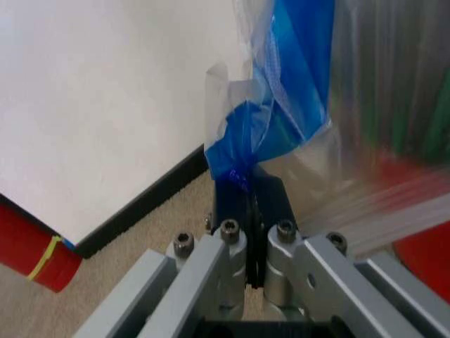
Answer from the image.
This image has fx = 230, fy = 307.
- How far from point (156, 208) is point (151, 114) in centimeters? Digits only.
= 19.4
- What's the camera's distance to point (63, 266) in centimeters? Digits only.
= 63.5
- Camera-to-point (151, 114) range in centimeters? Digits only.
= 45.5
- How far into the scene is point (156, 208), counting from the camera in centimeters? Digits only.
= 57.0
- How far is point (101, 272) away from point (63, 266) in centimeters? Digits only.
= 14.2
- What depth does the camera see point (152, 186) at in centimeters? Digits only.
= 54.2
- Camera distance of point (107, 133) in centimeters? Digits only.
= 46.8
